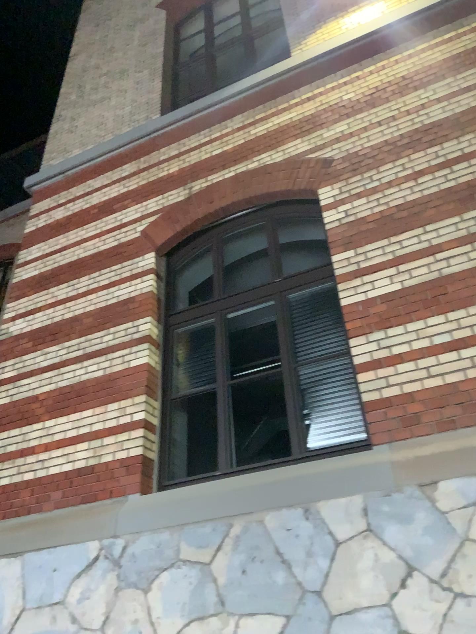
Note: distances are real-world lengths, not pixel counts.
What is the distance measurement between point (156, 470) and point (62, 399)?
1039 mm

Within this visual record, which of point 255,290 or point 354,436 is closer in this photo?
point 354,436

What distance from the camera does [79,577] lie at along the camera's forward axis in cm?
350

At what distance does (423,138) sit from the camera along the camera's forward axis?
14.6ft

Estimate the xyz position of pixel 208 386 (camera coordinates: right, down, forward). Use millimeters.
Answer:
(-240, 634, 4406)

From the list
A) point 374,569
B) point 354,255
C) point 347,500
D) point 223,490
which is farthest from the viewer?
point 354,255

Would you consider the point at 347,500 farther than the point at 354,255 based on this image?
No

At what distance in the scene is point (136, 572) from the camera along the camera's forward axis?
336 centimetres

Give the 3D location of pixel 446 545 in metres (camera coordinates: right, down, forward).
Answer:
(1.08, 1.21, 2.72)

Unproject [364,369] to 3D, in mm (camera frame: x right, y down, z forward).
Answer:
(858, 394, 3549)

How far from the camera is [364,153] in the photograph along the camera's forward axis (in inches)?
183

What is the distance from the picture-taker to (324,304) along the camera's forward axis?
4.33 metres

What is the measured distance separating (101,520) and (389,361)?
7.42 feet

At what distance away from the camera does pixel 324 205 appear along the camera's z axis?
4.55 m

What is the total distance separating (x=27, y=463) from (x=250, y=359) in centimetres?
204

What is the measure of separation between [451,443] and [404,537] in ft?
1.90

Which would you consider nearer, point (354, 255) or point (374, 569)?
point (374, 569)

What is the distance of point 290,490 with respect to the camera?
3.20 metres

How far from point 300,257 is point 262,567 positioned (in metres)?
2.57

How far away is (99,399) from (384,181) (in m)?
2.99

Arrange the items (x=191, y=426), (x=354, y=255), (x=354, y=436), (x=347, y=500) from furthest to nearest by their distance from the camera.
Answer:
(x=191, y=426) > (x=354, y=255) > (x=354, y=436) > (x=347, y=500)

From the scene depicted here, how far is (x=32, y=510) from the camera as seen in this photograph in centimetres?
411

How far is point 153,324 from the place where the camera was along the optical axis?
4695mm
